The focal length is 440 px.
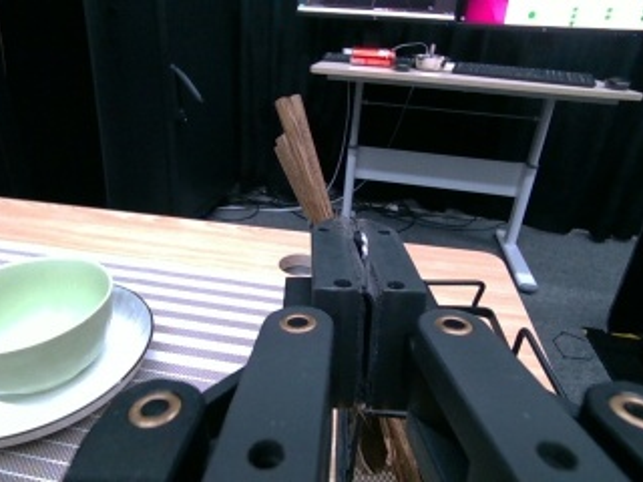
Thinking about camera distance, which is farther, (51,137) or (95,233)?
(51,137)

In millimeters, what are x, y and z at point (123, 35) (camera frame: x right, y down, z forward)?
(-640, -666, 1393)

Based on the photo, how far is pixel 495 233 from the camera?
6.691 feet

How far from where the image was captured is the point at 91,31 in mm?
1285

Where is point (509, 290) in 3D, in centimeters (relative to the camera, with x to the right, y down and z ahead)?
(21.3, 5.6, 49.7)

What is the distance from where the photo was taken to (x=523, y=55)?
1.794 m

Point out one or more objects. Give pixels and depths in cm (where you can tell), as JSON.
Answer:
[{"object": "white saucer", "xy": [105, 370], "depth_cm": 34.5}, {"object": "black wire basket", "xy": [455, 282]}, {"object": "green bowl", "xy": [19, 322], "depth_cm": 36.3}]

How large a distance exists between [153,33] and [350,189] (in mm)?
963

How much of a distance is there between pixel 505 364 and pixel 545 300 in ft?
5.791

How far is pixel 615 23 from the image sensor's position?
4.825 ft

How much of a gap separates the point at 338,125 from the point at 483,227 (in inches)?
33.46

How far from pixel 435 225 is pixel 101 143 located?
4.785ft

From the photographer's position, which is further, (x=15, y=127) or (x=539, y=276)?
(x=539, y=276)

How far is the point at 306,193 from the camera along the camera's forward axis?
232mm

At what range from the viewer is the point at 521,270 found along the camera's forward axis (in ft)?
5.651

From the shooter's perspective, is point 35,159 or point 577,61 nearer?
point 35,159

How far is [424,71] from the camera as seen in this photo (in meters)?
1.456

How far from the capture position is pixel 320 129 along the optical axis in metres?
2.104
